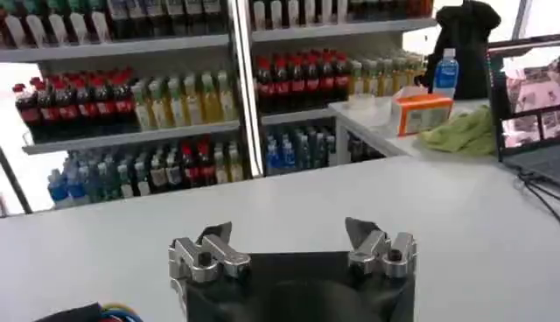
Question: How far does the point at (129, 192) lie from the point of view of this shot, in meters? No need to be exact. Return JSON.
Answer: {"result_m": 1.32}

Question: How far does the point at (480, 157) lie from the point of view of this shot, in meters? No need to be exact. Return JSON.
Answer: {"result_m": 0.64}

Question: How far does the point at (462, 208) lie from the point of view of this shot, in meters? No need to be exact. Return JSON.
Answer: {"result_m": 0.47}

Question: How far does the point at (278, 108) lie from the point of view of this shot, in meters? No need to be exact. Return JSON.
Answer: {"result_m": 1.34}

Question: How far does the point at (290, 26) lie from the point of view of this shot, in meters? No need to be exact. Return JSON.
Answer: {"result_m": 1.24}

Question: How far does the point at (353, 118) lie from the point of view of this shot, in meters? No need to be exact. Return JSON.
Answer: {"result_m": 0.98}

